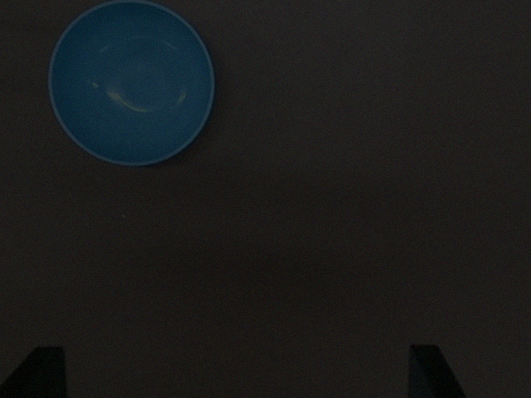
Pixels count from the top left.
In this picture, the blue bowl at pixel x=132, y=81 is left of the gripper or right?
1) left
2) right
1
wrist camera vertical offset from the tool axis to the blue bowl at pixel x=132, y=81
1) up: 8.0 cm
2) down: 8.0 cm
1
